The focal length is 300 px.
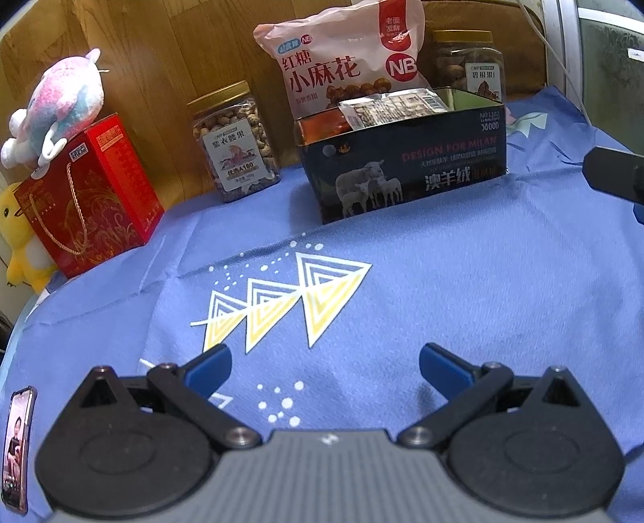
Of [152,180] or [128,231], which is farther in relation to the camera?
[152,180]

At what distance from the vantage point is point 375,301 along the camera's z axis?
0.200m

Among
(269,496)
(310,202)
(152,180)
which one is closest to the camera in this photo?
(269,496)

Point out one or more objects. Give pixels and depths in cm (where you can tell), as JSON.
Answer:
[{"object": "dark open box", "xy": [407, 169], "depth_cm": 25.0}, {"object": "pink plush toy", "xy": [60, 105]}, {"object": "pink snack bag", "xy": [342, 64], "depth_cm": 31.7}, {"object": "clear snack packet", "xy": [393, 107]}, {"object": "red gift box", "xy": [89, 197], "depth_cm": 30.6}, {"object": "phone", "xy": [16, 447]}]

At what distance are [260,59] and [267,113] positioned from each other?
91mm

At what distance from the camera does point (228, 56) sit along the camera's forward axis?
33.8 cm

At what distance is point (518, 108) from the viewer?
0.389 meters

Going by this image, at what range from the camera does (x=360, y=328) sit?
0.619ft

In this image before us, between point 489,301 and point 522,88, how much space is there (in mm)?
519

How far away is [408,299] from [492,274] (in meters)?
0.064

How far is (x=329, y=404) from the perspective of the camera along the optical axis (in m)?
0.157

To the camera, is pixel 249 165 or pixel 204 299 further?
pixel 249 165

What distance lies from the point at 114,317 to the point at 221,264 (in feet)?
0.465

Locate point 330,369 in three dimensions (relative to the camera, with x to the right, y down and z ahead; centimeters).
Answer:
(0.1, 5.6, 17.2)

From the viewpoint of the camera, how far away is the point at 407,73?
31.7cm

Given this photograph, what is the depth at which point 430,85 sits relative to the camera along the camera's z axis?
0.369 m

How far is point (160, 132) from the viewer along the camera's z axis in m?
0.392

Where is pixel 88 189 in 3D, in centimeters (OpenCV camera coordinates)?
(-33.1, -11.8, 29.8)
